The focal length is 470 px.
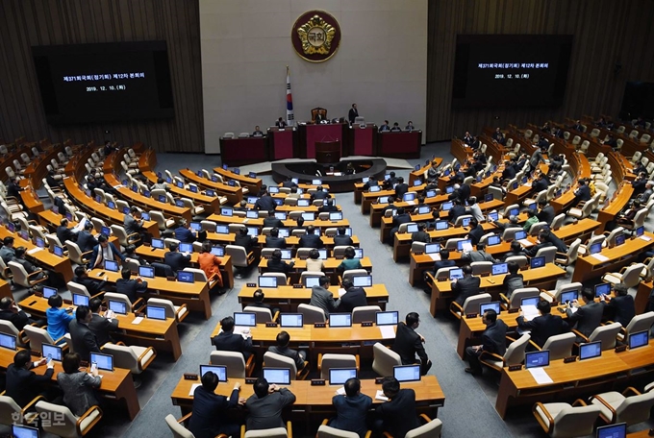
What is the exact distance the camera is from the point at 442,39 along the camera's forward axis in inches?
802

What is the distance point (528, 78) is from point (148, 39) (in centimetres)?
1626

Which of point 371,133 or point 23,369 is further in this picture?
point 371,133

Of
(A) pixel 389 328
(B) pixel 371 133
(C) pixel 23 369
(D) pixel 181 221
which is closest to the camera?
(C) pixel 23 369

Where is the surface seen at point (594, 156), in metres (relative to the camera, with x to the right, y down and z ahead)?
(9.63, -2.27, 17.05)

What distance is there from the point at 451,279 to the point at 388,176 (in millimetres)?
9001

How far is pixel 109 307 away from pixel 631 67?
78.4 ft

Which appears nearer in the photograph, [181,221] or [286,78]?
[181,221]

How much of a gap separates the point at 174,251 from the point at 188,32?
13131 mm

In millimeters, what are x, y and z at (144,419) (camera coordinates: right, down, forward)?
(-2322, 2555, 6039)

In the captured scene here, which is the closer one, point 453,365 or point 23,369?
point 23,369

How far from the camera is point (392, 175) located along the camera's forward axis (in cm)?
1409

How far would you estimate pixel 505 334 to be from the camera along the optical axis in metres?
6.26

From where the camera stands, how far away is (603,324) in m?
6.92

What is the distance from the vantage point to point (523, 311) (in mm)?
6922

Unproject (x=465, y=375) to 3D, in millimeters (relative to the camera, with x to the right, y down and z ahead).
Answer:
(1975, 2236, 6781)

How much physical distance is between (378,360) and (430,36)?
17485 millimetres

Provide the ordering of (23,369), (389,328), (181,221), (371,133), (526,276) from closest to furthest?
(23,369) < (389,328) < (526,276) < (181,221) < (371,133)

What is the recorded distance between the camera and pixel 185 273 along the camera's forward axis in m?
8.16

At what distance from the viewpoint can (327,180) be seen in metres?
15.4

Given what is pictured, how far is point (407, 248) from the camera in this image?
1038 centimetres

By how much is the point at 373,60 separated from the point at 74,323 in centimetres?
1672

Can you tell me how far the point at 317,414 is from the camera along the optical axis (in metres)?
5.49
